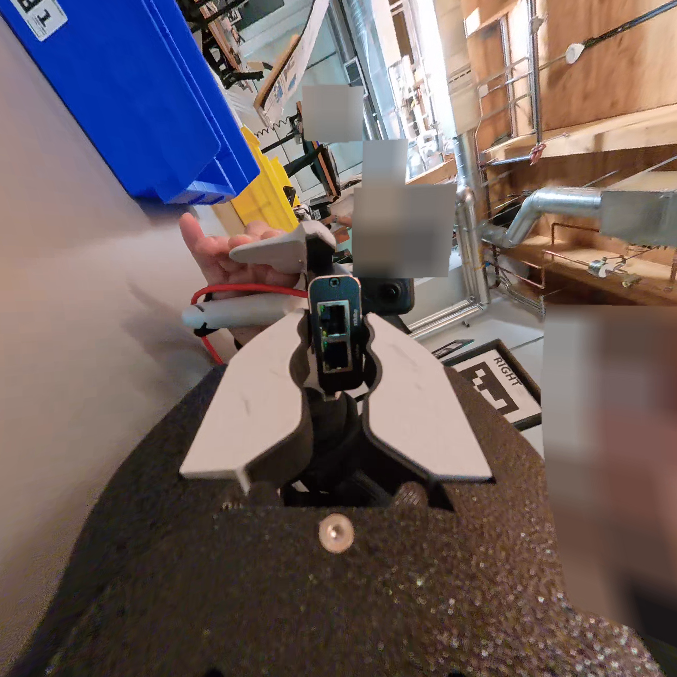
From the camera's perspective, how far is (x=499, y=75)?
9.635 feet

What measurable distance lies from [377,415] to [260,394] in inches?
1.32

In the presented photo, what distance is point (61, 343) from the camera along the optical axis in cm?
15.5

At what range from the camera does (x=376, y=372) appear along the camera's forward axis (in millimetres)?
94

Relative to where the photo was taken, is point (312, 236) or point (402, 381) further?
point (312, 236)

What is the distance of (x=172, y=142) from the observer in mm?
247

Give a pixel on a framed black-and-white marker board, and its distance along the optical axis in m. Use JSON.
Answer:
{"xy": [494, 385], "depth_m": 0.746}

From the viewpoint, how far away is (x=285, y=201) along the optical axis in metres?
0.800

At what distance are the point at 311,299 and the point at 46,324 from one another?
0.491ft

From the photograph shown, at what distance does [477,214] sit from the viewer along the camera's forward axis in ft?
11.672

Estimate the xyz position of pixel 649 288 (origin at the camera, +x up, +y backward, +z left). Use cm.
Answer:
(38.9, -223.0, -244.3)

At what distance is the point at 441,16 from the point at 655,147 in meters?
2.153

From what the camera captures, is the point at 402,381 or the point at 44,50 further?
the point at 44,50

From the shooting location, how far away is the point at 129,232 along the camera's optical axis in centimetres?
24.7

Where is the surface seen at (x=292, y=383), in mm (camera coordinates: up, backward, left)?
(-13, -85, 14)

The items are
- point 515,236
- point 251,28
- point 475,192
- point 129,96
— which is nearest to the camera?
point 129,96

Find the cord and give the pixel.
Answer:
(249, 287)

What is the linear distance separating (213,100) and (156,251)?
27.5 cm

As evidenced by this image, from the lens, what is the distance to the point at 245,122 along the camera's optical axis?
4139 mm

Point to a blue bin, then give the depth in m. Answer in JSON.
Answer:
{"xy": [128, 91], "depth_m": 0.232}
